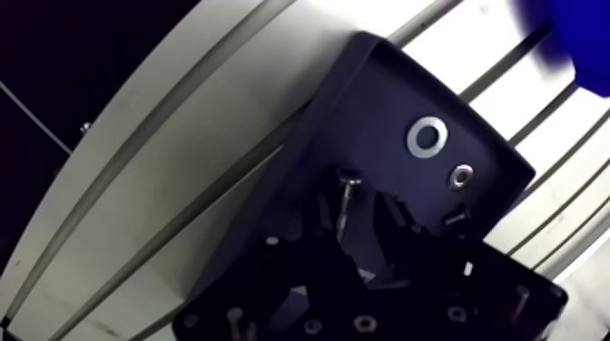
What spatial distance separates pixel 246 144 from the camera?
6.84 inches

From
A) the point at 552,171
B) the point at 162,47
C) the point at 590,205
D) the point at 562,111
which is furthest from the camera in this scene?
the point at 590,205

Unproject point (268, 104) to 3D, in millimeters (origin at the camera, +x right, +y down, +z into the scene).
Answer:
(-11, -33, 164)

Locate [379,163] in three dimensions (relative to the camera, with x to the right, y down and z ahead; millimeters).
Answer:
(46, -5, 178)

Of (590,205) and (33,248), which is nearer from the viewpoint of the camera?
(33,248)

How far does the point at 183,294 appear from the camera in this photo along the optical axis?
0.222 m

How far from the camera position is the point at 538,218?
0.731 ft

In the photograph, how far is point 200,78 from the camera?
161 millimetres

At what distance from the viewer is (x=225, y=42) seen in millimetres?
154

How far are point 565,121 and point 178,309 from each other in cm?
31.1

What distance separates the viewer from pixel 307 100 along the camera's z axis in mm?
165

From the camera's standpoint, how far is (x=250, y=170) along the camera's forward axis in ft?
0.608

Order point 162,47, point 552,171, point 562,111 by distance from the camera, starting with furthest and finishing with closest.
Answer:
point 552,171
point 562,111
point 162,47

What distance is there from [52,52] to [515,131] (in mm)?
267

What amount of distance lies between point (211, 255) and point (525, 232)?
0.235 meters

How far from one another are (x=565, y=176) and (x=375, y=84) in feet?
0.597

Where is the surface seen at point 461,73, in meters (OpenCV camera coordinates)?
(0.090, -0.053, 0.163)

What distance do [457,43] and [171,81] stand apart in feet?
0.471

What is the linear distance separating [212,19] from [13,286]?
268 mm

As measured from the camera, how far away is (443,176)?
0.610 feet

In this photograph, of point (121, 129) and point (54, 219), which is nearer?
point (121, 129)

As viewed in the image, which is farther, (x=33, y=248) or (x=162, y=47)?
(x=33, y=248)

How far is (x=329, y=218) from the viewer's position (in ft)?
0.502
